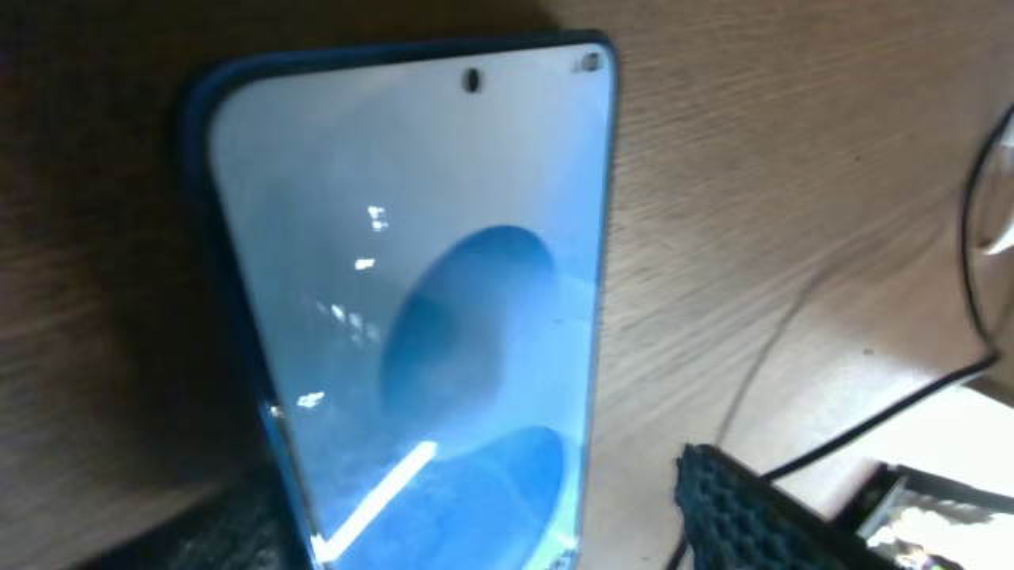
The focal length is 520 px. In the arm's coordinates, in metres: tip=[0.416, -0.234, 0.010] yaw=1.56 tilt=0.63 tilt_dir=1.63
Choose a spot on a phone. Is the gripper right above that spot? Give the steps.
Phone: at (396, 167)
Spot straight below the gripper: (475, 439)
Offset right in the picture ≈ -0.013 m
Offset up in the picture ≈ 0.056 m
Picture right, in the arm's axes = (cos(yaw), sin(yaw)) = (cos(1.56), sin(1.56)) = (0.011, 1.000)
Picture up, in the arm's axes = (-sin(yaw), cos(yaw)) = (-1.000, 0.011)
Move = offset right × picture right + offset up × picture up = -0.013 × (0.011, 1.000) + 0.056 × (-1.000, 0.011) = (-0.056, -0.012) m
New position = tip + move = (0.416, -0.234) + (-0.056, -0.012) = (0.360, -0.246) m
Distance to move = √((-0.056)² + (-0.012)²) = 0.057 m
Lined up (within 0.02 m)? 0.057 ≥ 0.02, so no
